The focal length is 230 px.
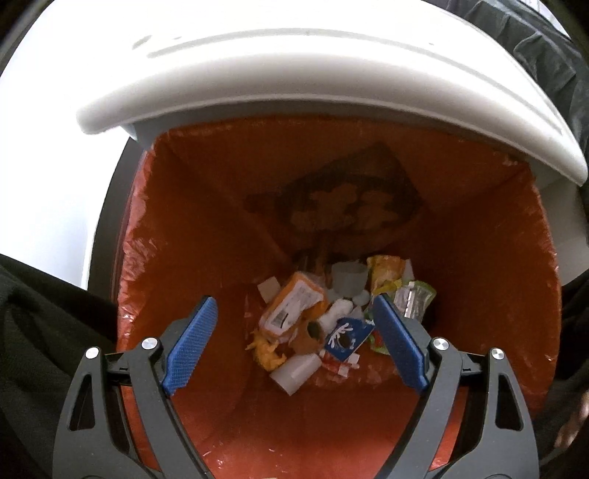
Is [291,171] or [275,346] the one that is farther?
[275,346]

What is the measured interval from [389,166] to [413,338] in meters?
0.145

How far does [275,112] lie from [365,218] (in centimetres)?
17.8

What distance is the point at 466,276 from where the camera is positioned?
246mm

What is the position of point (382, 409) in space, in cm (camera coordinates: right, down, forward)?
(13.3, 25.9, 25.6)

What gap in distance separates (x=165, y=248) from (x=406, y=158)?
0.202m

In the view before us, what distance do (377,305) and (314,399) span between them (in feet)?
0.968

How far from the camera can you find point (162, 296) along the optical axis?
0.468ft

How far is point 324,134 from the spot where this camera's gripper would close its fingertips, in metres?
0.111

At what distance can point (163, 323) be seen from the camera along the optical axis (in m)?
0.140

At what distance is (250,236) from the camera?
288mm

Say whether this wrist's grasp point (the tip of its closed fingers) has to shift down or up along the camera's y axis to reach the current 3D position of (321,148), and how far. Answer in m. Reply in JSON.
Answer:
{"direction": "up", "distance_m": 0.103}

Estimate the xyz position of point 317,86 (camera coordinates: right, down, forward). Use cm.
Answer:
(1.1, -7.4, 9.0)

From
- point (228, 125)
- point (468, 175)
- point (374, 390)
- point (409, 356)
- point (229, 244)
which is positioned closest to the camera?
point (409, 356)

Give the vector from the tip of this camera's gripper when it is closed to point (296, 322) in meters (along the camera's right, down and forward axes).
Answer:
(0.001, 0.098, 0.222)

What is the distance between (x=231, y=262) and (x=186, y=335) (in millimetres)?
190

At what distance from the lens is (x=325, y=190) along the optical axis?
21.2 cm

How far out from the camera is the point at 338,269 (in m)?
0.387

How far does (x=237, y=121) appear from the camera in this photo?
0.135 meters

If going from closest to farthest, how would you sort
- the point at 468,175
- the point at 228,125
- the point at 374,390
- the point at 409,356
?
1. the point at 409,356
2. the point at 228,125
3. the point at 468,175
4. the point at 374,390

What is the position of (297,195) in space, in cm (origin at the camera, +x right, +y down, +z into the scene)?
(0.2, -4.5, 21.9)

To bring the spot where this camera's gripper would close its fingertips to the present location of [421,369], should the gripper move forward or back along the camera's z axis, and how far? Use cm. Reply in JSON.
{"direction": "back", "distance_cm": 6.9}

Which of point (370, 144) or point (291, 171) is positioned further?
point (291, 171)

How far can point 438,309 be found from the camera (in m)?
0.309

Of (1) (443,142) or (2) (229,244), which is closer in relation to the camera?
(1) (443,142)

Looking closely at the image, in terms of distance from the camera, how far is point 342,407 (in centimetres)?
27.8

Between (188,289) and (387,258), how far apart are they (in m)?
0.317
